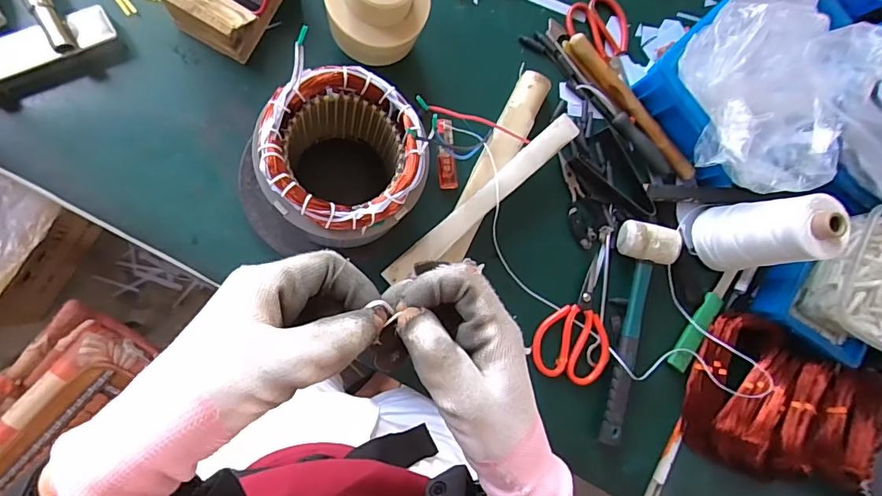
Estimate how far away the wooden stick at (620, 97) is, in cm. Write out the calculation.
Edges: (570, 38), (691, 179)
Actual size ≈ 25.3 cm
Size in the image = √((691 − 570)² + (179 − 38)²) = 186 px
Focal length ≈ 480 px
Depth = focal length × actual size / size in the image = 480 × 25.3 / 186 = 65.3 cm
